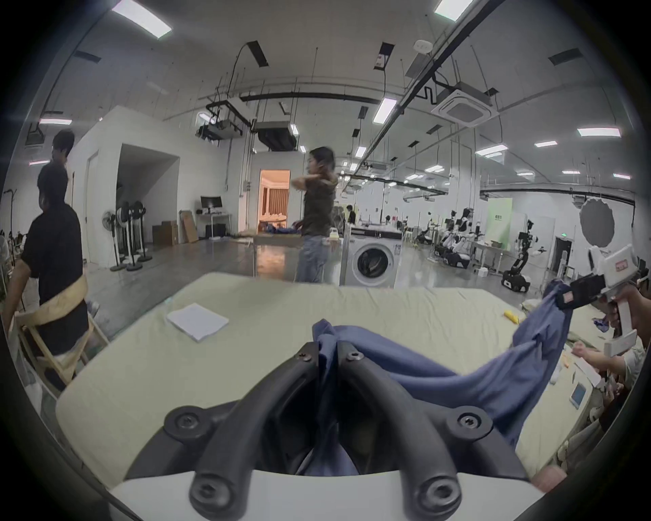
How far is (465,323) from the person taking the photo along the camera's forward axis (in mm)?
715

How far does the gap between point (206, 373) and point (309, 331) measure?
1.205 ft

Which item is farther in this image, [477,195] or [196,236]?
[477,195]

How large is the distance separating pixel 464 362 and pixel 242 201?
6.936m

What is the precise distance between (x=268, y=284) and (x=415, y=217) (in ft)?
28.000

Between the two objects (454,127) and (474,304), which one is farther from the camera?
(454,127)

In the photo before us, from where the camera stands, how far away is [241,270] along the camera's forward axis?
285.6 cm

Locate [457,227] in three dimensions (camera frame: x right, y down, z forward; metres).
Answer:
(3.812, -0.963, 4.690)

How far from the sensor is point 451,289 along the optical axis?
113.3 centimetres

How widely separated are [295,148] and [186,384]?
7320mm

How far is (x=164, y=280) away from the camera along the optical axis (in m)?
2.064

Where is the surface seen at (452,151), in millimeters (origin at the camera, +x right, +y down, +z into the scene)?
(4953, -4271, 5654)

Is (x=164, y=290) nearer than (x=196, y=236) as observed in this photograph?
Yes

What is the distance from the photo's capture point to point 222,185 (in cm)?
564.8

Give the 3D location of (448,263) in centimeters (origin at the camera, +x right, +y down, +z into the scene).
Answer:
(324.8, 5.6, 446.8)

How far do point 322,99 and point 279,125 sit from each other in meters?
2.607

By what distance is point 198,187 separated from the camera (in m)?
4.602

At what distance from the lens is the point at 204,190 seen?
489.9 cm

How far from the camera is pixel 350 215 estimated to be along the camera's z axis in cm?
686.4

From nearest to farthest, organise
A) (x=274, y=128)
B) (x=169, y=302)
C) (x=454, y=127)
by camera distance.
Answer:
(x=169, y=302) < (x=274, y=128) < (x=454, y=127)

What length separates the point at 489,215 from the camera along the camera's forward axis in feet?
14.038

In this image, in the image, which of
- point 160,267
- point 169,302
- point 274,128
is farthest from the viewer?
point 274,128

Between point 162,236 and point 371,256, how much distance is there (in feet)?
16.833
